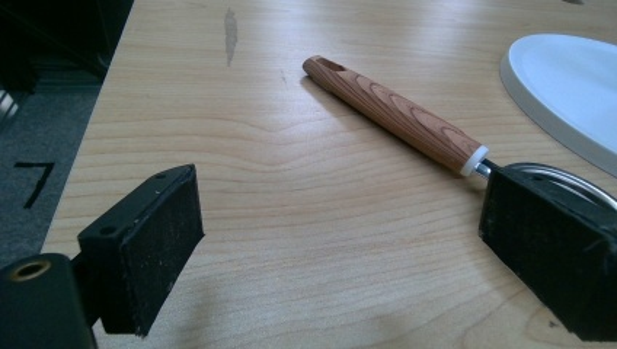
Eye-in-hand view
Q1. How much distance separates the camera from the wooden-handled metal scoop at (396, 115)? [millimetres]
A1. 174

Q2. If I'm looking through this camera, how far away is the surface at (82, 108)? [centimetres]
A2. 107.8

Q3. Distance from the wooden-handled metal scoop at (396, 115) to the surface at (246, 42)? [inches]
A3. 5.0

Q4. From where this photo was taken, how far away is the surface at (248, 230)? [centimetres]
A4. 13.1

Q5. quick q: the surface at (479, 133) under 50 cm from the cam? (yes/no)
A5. Yes.

